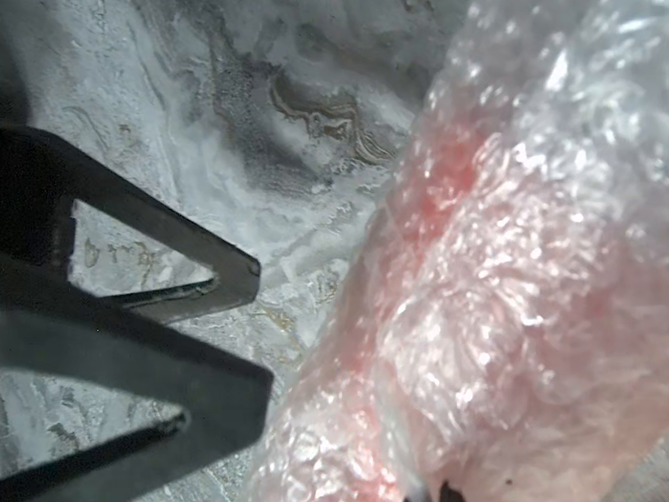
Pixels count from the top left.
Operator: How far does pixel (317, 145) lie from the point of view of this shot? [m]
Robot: 0.235 metres.
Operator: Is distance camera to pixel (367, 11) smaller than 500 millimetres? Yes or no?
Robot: yes
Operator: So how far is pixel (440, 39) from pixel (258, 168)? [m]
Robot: It comes to 0.110 metres.
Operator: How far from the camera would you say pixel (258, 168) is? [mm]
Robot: Depth: 253 millimetres.
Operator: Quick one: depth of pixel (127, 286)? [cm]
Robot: That's 30.2 centimetres.
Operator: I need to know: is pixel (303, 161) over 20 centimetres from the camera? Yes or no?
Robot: yes
